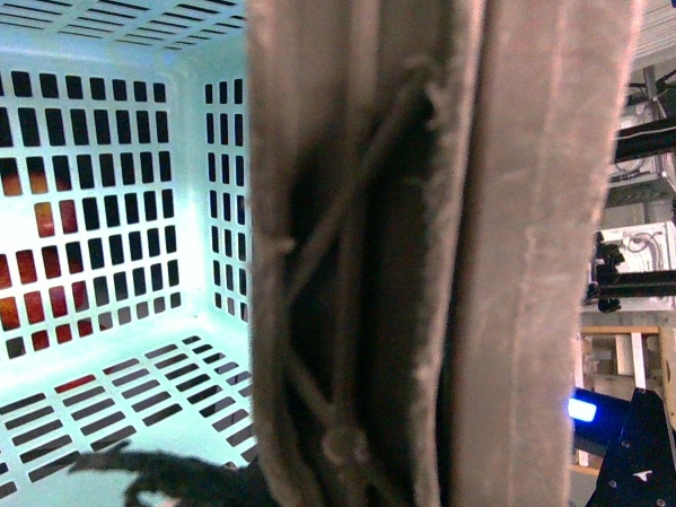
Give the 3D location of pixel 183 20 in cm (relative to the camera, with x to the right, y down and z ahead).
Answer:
(-7.7, -11.6, 22.5)

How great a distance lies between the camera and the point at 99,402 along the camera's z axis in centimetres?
27.9

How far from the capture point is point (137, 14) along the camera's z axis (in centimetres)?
21.4

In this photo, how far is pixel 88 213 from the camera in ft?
0.967

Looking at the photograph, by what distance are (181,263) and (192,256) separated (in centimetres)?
1.0

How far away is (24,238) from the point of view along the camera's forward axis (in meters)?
0.270

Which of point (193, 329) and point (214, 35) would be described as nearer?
point (214, 35)

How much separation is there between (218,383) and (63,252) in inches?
5.19

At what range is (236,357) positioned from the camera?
0.318 metres

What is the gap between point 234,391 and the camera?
28.8cm

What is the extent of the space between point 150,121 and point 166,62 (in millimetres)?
40

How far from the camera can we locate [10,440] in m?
0.249

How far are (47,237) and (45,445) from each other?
0.124 meters

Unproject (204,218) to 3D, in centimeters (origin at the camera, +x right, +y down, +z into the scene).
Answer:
(-10.1, -2.7, 34.2)

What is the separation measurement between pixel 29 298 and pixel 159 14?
19.2 centimetres

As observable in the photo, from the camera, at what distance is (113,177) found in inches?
11.84

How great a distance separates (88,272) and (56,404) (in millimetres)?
86

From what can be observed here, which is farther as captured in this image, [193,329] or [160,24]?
[193,329]

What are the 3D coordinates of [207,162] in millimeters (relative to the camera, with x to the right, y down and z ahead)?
(-95, -66, 327)

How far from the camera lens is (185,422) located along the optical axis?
264mm
